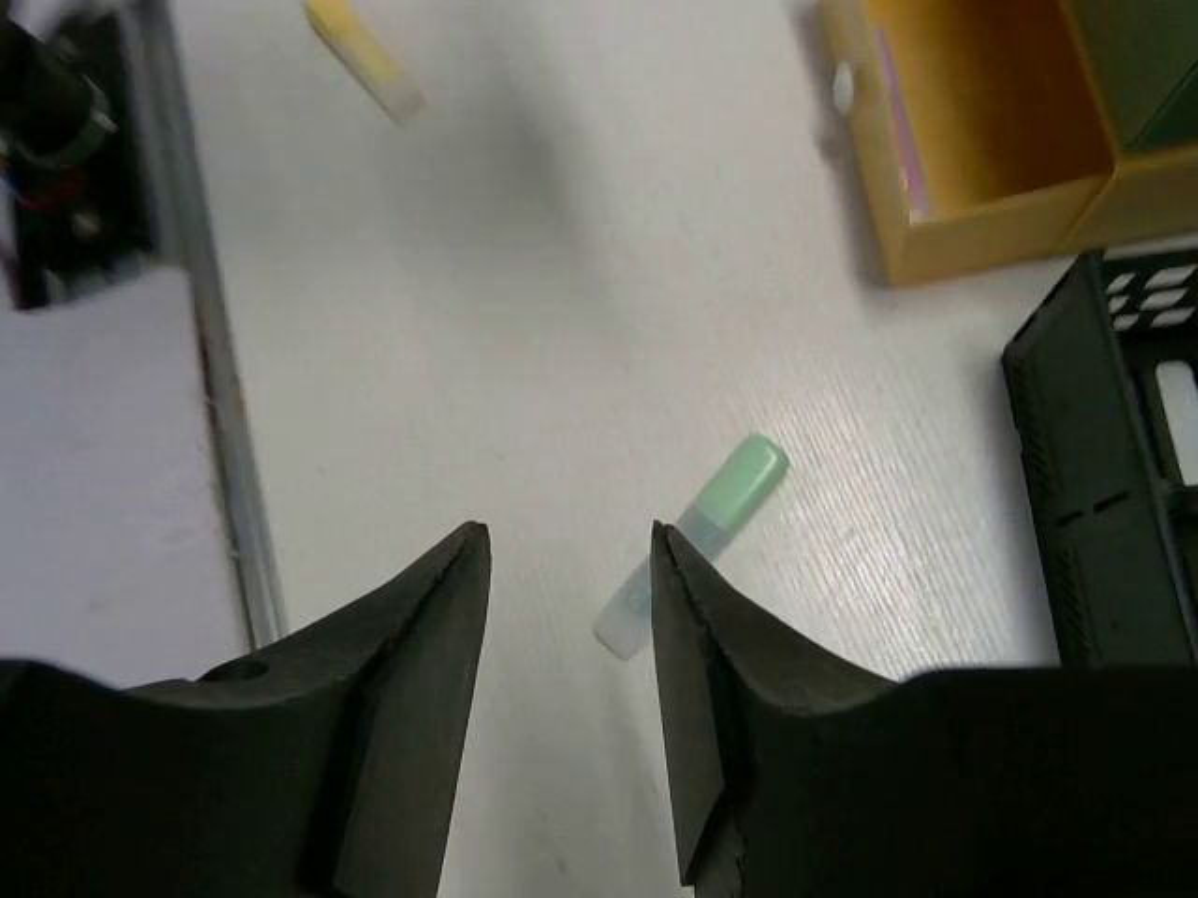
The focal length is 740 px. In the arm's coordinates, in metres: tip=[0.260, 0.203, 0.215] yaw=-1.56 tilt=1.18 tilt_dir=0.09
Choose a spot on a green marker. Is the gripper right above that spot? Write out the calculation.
Green marker: at (755, 468)
Where the gripper would land: (667, 618)
Error right in the picture ≈ 0.043 m
Error up in the picture ≈ 0.067 m
Picture right, in the arm's axes = (cos(yaw), sin(yaw)) = (cos(-1.56), sin(-1.56)) = (0.011, -1.000)
Picture up, in the arm's axes = (-sin(yaw), cos(yaw)) = (1.000, 0.011)
Move = error right × picture right + error up × picture up = 0.043 × (0.011, -1.000) + 0.067 × (1.000, 0.011) = (0.067, -0.042) m
New position = tip + move = (0.260, 0.203) + (0.067, -0.042) = (0.327, 0.161) m
Length of the move = √(0.067² + (-0.042)²) = 0.079 m
Lined up (within 0.02 m)? 0.079 ≥ 0.02, so no
